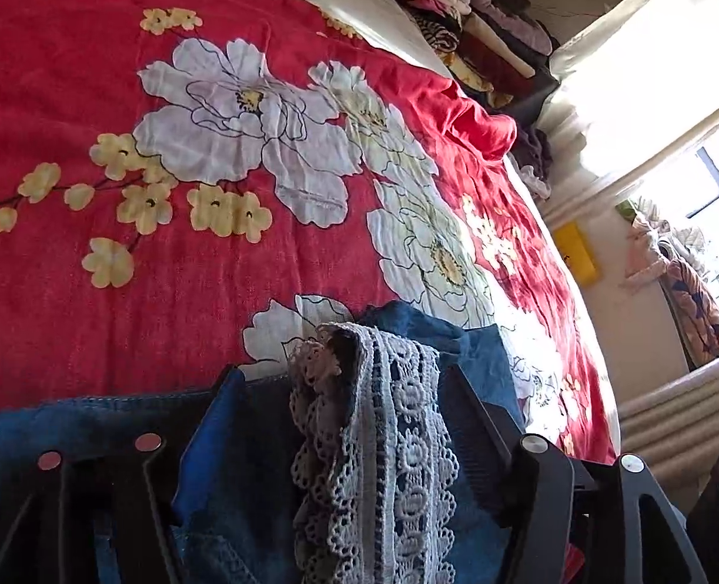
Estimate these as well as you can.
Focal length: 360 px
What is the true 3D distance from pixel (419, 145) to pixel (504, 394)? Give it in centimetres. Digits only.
26.8
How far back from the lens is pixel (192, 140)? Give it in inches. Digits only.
6.5
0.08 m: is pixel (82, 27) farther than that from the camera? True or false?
True.
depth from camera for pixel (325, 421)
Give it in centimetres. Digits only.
11.3
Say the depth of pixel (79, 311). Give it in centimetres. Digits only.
10.5
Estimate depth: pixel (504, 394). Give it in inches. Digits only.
8.3
